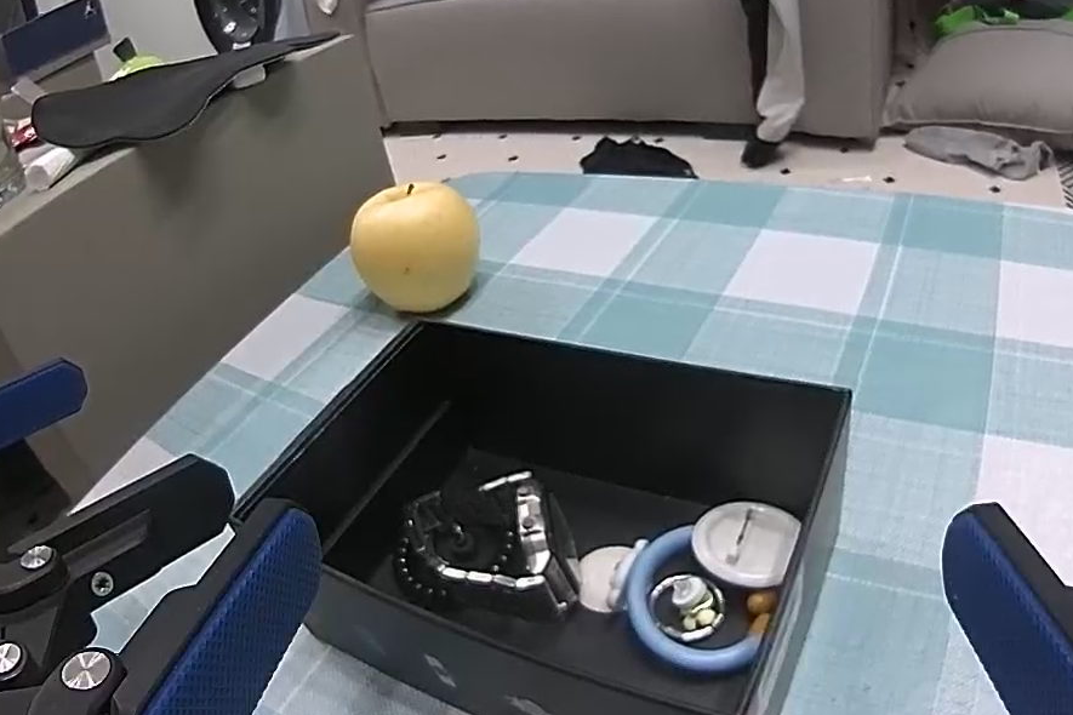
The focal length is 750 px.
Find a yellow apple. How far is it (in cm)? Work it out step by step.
Location: (415, 234)
Edges: (350, 247), (478, 247)
Size in the image = 478 - 350 = 128 px
Real size ≈ 7.3 cm
Depth = focal length × real size / size in the image = 750 × 7.3 / 128 = 42.8 cm
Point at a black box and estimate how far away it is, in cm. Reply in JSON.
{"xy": [637, 442], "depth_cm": 28.1}
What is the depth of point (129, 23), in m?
2.315
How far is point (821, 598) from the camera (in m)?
0.246
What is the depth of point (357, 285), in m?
0.475
